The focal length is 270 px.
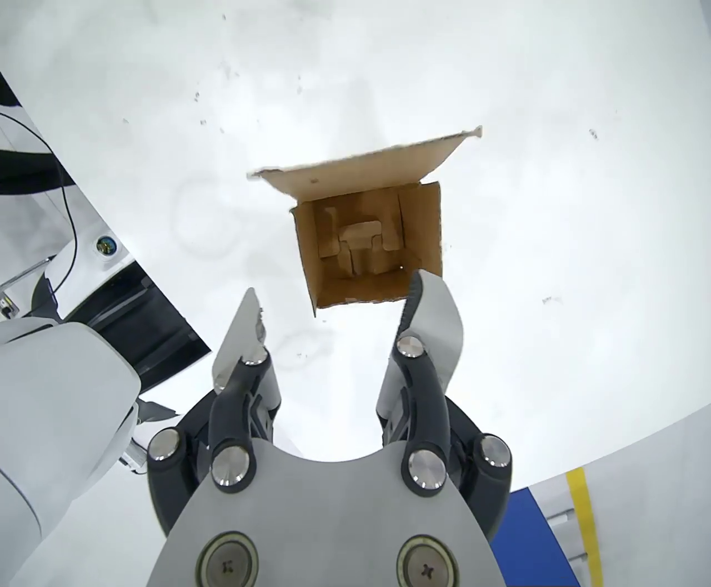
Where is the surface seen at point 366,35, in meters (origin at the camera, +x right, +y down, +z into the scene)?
(0.023, -0.206, 0.203)

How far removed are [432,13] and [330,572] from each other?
1.044ft

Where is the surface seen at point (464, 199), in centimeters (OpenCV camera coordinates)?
(11.7, -8.5, 24.5)

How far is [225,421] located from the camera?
0.232ft

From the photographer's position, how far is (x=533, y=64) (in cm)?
20.1

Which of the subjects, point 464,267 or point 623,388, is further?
point 623,388

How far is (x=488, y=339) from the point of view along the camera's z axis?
29.5 centimetres

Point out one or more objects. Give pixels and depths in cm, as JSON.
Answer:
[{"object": "carton", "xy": [366, 250], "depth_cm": 24.2}]

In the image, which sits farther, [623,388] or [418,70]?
[623,388]

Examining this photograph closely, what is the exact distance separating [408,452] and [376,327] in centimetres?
23.8

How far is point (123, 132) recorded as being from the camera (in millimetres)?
241

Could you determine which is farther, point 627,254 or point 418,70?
point 627,254

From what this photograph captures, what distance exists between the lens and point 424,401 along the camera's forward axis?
0.072 m

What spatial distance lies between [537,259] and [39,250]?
1.614 meters

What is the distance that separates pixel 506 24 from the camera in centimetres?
19.2

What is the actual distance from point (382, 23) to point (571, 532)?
8.759ft

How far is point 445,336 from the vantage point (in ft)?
0.301

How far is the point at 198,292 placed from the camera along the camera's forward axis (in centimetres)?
29.7
